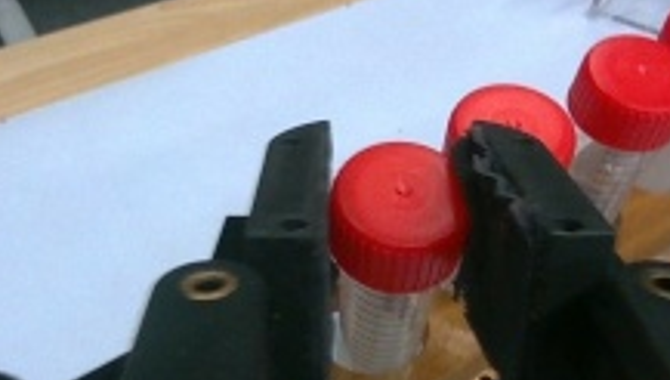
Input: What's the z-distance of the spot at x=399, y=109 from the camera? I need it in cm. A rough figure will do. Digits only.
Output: 32
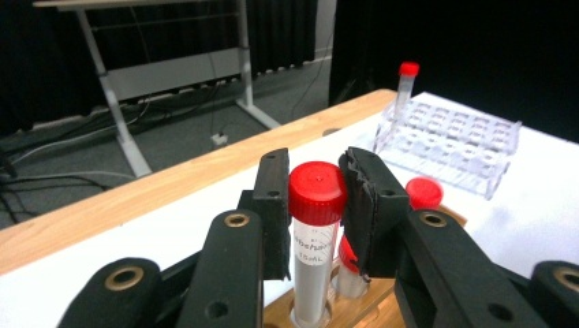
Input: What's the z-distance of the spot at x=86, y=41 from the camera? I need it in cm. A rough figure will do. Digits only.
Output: 126
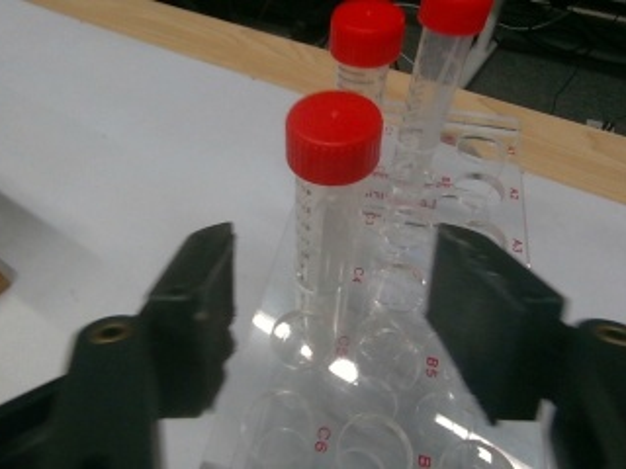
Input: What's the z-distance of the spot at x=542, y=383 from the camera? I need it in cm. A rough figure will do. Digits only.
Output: 7
